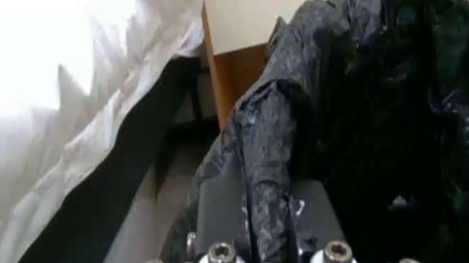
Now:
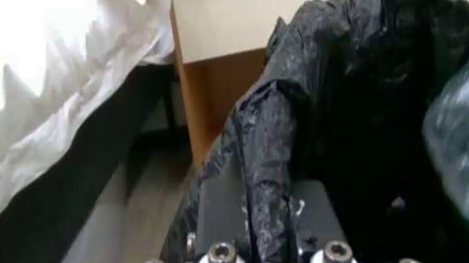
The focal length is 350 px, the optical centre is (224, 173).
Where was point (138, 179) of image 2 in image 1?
[166, 174]
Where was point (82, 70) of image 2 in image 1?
[123, 66]
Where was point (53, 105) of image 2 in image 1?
[100, 103]
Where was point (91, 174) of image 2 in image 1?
[130, 170]
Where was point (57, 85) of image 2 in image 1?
[103, 82]
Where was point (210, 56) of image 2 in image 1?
[240, 47]
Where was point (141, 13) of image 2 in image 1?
[175, 5]
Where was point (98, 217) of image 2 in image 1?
[137, 213]
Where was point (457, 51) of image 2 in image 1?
moved
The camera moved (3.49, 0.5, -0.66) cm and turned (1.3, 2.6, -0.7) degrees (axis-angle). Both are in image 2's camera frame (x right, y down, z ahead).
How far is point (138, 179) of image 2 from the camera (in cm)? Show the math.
Same point in image 1: (166, 174)
Lens distortion: small
With the camera's turn undone = (166, 174) rotated by (-1.3, -2.6, 0.7) degrees = (149, 181)
Disparity in x = 149 − 138 = 11 px
Pixels from centre = 149 − 224 = -75 px
Depth = (focal length × move right − pixels from centre × move ahead) ÷ disparity = (350 × 3.49 − (-75) × (-0.66)) ÷ 11 = (1221.5 − 49.5) ÷ 11 = 1172 ÷ 11 = 106.5 cm
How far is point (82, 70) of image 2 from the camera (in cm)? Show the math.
Same point in image 1: (123, 66)
Lens distortion: small, but non-square pixels can throw off triangulation
Depth ≈ 45.1 cm
